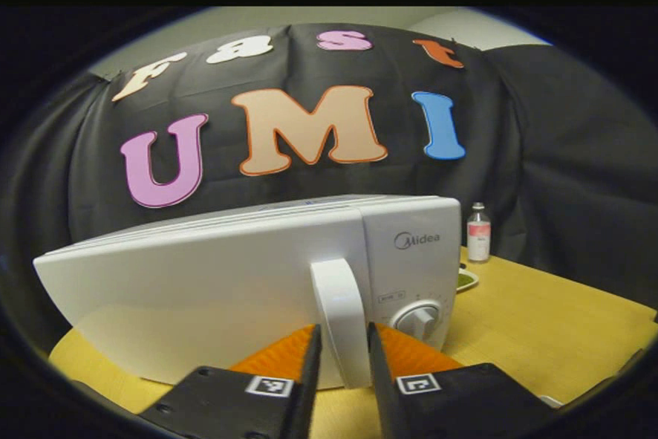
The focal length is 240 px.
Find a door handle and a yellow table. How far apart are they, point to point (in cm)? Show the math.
Door handle: pixel (339, 316), depth ≈ 12.0 cm
Yellow table: pixel (532, 324), depth ≈ 25.2 cm
Gap in the image plane ≈ 31.2 cm
Depth gap = 25.2 - 12.0 = 13.2 cm
Distance = sqrt(gap in the image plane^2 + depth gap^2) = sqrt(31.2^2 + 13.2^2) = 33.9 cm
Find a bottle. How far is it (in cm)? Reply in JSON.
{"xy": [478, 232], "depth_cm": 53.0}
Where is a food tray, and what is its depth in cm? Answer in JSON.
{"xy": [466, 280], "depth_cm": 43.2}
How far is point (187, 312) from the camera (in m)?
0.138
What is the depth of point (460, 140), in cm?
56.6
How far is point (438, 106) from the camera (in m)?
0.542
